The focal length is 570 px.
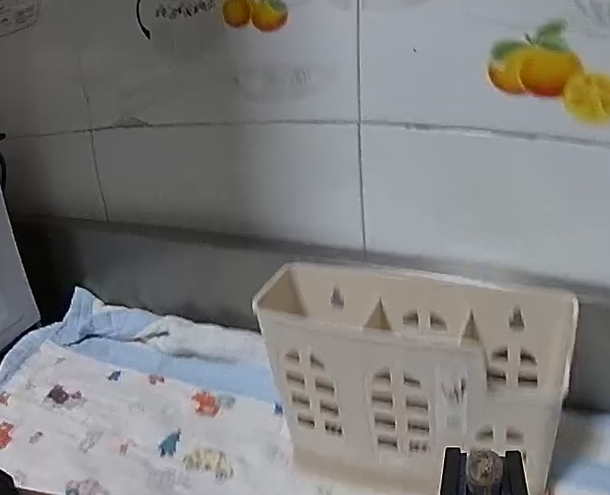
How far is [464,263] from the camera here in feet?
1.43

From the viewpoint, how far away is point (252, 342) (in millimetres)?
523

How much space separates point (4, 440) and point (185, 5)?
431mm

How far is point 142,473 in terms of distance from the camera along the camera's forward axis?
424mm

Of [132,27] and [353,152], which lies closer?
[353,152]

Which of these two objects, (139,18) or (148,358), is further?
(148,358)

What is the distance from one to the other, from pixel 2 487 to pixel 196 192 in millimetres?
362

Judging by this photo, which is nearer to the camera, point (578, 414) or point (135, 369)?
point (578, 414)

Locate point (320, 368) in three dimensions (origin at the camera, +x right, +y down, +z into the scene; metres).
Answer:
(0.009, 0.075, 0.345)

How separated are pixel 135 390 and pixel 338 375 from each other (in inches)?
10.73

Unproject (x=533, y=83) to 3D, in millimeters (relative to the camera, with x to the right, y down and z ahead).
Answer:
(149, -117, 354)

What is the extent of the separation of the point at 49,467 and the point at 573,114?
1.667 feet

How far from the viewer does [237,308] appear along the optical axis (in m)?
0.54

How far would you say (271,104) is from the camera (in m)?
0.47

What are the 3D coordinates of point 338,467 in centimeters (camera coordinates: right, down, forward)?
(1.9, 15.7, 38.4)

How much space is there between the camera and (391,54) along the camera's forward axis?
399mm

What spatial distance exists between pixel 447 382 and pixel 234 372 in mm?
267

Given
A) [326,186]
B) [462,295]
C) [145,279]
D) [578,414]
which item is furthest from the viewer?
[145,279]

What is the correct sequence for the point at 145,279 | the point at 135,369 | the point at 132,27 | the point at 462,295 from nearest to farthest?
the point at 462,295 → the point at 132,27 → the point at 135,369 → the point at 145,279

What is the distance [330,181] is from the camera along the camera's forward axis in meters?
0.47

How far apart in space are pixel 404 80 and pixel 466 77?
0.05m

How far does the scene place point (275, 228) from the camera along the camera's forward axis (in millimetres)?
519

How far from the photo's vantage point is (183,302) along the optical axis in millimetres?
581
